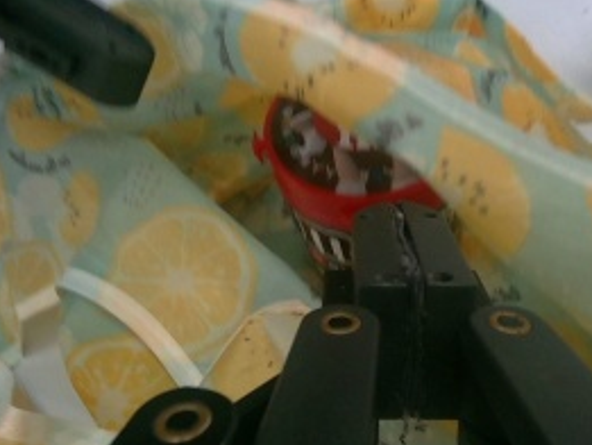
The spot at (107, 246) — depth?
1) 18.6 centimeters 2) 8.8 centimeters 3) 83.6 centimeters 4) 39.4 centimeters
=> 1
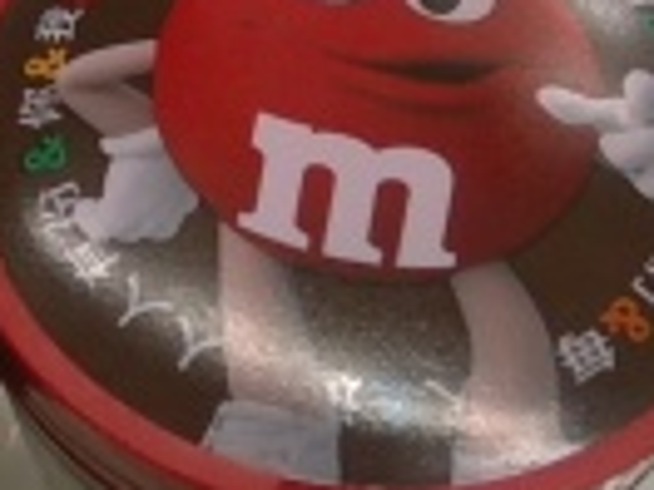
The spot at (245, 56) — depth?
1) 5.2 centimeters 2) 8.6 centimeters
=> 2
